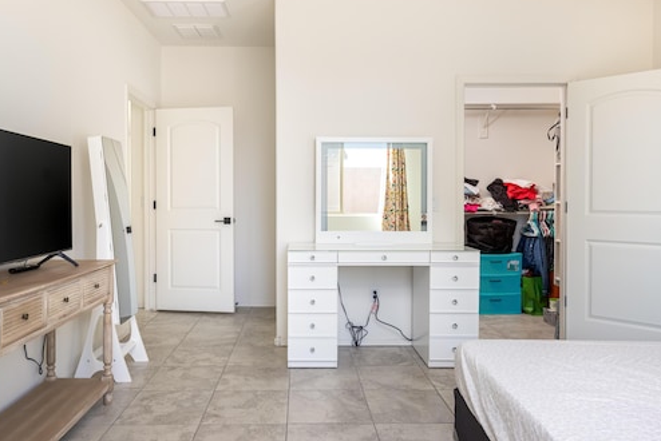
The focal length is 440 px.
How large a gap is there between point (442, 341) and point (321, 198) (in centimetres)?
133

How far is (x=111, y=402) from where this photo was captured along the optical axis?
2392 millimetres

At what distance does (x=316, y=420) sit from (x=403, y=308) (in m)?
1.44

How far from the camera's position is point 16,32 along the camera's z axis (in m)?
2.10

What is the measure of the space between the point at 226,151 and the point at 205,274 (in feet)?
4.08

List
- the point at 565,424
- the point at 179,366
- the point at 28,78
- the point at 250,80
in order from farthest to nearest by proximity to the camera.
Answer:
the point at 250,80 > the point at 179,366 > the point at 28,78 > the point at 565,424

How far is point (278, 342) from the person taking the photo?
3433 millimetres

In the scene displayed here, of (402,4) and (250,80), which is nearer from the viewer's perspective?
(402,4)

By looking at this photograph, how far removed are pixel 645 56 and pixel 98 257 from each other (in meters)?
4.32

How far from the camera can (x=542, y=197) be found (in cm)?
497

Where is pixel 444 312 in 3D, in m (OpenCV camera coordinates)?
(0.78, 0.63, 3.06)

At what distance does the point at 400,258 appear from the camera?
3.01m

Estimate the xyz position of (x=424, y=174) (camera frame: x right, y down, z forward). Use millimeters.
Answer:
(709, -351, 3346)

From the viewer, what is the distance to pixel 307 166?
3.38 metres

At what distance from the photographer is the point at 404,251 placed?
119 inches

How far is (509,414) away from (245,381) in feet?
5.78

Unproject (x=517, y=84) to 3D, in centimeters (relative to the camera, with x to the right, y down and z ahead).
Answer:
(145, -106, 348)

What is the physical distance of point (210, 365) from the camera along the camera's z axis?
2981 millimetres

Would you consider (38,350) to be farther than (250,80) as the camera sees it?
No

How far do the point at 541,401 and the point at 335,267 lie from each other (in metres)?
1.73

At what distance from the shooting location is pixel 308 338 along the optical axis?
2984 mm

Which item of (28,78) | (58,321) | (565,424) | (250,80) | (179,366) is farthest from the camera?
(250,80)

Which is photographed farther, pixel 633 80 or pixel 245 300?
pixel 245 300
